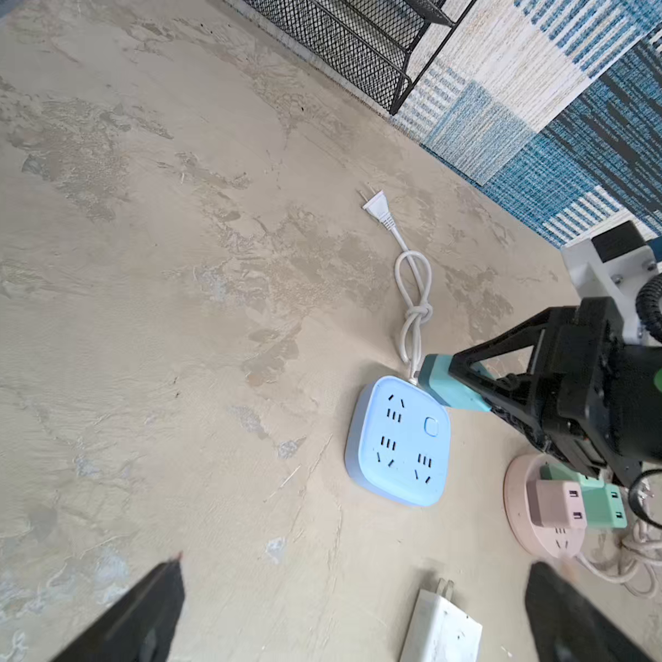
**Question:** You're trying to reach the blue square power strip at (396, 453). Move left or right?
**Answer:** Right

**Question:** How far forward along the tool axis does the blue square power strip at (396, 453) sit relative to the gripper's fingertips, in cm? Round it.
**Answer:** ~19 centimeters

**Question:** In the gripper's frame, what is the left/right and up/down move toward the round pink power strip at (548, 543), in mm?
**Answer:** Right 211 millimeters / down 303 millimeters

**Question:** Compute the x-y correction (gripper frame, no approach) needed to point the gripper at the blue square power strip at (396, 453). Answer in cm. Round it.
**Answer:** Right 3 centimeters / down 16 centimeters

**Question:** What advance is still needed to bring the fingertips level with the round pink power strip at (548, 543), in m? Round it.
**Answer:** ~0.20 meters

